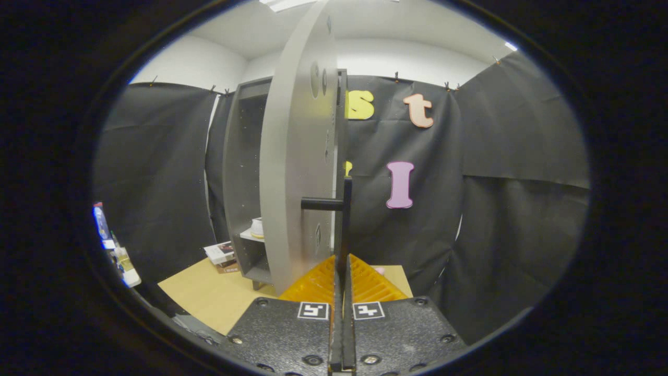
Q: Work out how far point <438, 246> is from point <459, 184>. Measure in centimeters. No need to be exact. Leave out the unit.
A: 21
Q: Which one is farther, camera-wise: point <438, 246> or point <228, 105>?
A: point <228, 105>
Q: Where along the depth axis is point <396, 171>, counting from the camera? Measure in centimeters. No need to be exact. Leave out the unit.
A: 41
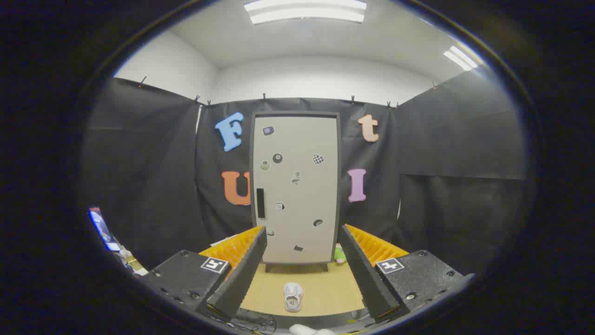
Q: Work out how far point <403, 183> is from point <300, 150>. Measure in centimeters. No need to be exact. Leave out the unit.
A: 104
Q: Which one is farther, camera-wise: point <403, 183> or point <288, 182>?
A: point <403, 183>
Q: Where along the depth axis is point <314, 58>, counting from the camera? Measure in centimeters. No need to be exact. Leave out the unit.
A: 130
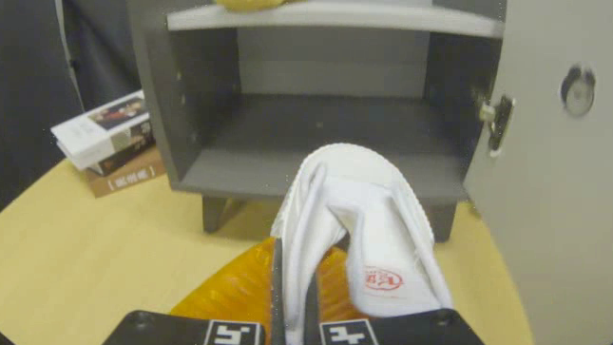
Q: Work out how far point <103, 88> is from point <277, 108>. Measure in centimeters. No need to be exact. Leave out the unit.
A: 69
Q: Which one is farther, camera-wise: point <284, 83> or point <103, 88>?
A: point <103, 88>
Q: Where along the depth axis is point <59, 99>, counting from the camera? Measure in centimeters. No need to be exact. Leave out the unit.
A: 70
